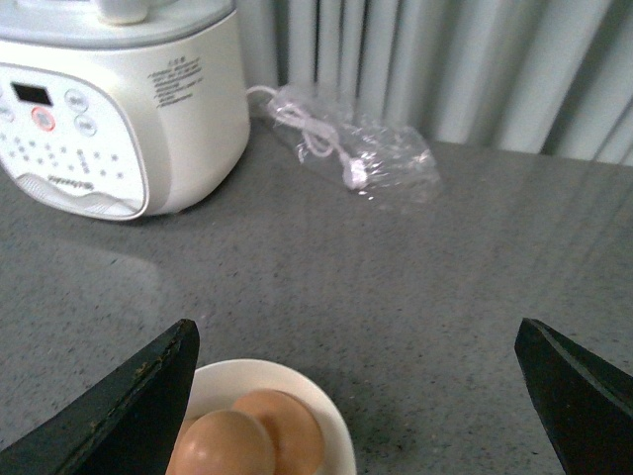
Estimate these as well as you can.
What is the remaining forward travel for the fingers to reach the white bowl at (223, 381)? Roughly is fine.
About 0.08 m
Which way to the egg at (289, 421) from the tool tip, left or right?
Left
Figure out whether the white bowl lies left or right of the hand.
Left
How far forward must the end effector still travel before its fingertips come level with the egg at (289, 421)? Roughly is fine.
About 0.06 m
For the gripper to line up with the egg at (289, 421), what vertical move in the gripper frame is needed? Roughly is fine.
0.12 m down
Where is the white bowl vertically relative to where my hand is pointing, in the wrist camera image? Roughly is fine.
0.11 m down
